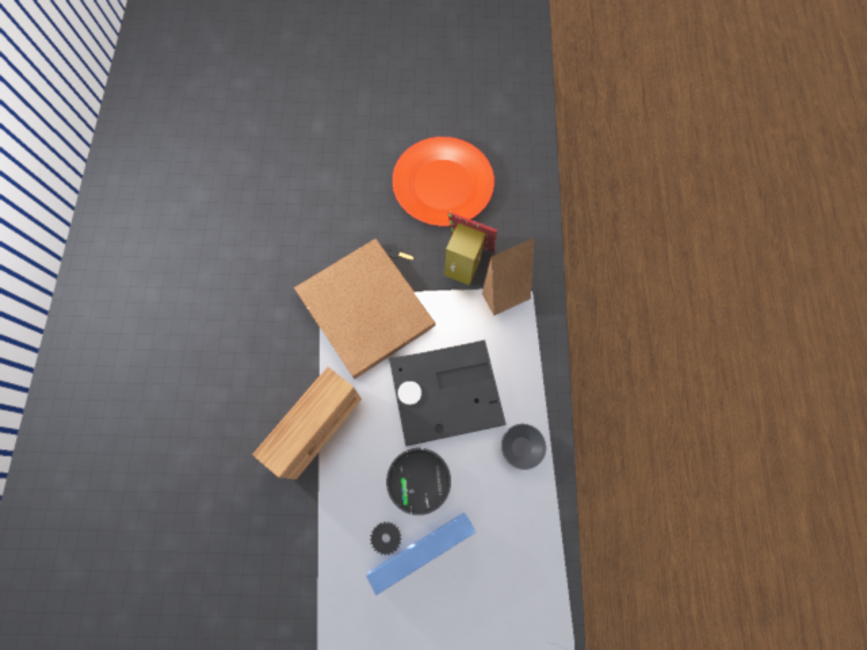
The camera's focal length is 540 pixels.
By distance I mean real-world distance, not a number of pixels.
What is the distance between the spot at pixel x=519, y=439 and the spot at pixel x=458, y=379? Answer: 154 millimeters
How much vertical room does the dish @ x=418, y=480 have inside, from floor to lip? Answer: 27 millimeters
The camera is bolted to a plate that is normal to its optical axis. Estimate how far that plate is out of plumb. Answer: 72°
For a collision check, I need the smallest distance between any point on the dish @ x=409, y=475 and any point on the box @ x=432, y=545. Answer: 28 millimeters
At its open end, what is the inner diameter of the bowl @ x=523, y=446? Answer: 76 millimeters
